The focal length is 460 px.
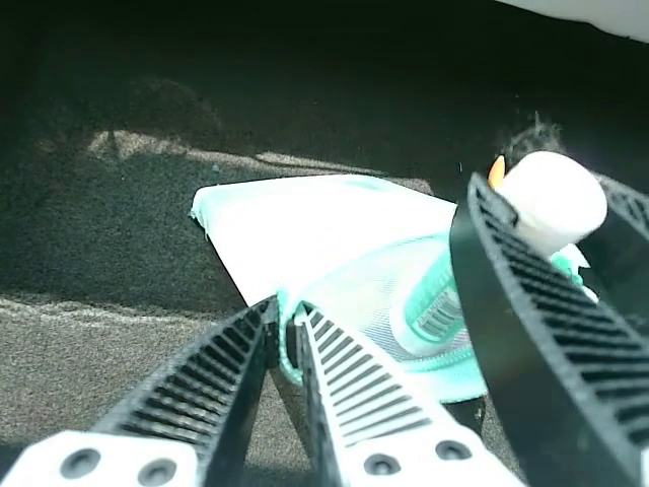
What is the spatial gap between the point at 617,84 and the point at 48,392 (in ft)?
1.318

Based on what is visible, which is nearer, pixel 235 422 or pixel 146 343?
pixel 235 422

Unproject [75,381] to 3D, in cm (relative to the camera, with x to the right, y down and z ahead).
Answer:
(-13.6, 6.8, 25.2)

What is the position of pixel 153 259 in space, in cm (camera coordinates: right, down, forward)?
(-9.8, 0.1, 26.3)

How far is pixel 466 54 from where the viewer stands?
0.300 metres

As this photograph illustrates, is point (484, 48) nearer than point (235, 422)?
No

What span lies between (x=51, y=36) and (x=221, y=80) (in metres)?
0.101

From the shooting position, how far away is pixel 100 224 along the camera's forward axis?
0.262m

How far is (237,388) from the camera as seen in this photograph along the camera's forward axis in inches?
4.20

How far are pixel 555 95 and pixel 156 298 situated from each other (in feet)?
0.931

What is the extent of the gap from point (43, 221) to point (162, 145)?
3.09 inches

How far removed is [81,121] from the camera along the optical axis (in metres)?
0.266

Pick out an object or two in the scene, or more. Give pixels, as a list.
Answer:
- pouch (314, 228)

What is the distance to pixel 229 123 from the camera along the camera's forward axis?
277 millimetres

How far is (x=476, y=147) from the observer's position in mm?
294

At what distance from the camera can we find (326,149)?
0.282 m

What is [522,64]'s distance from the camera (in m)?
0.304
